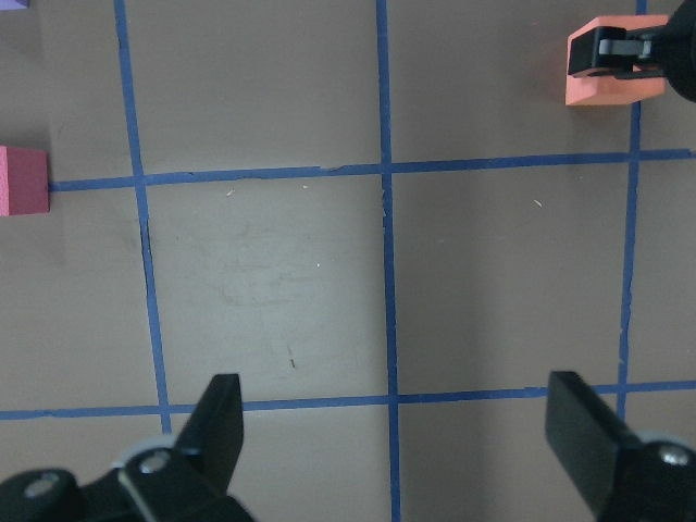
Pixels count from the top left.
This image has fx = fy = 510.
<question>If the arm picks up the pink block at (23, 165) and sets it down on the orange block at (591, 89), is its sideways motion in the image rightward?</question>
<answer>yes</answer>
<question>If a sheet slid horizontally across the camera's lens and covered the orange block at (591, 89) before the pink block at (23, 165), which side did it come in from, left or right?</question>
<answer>right</answer>
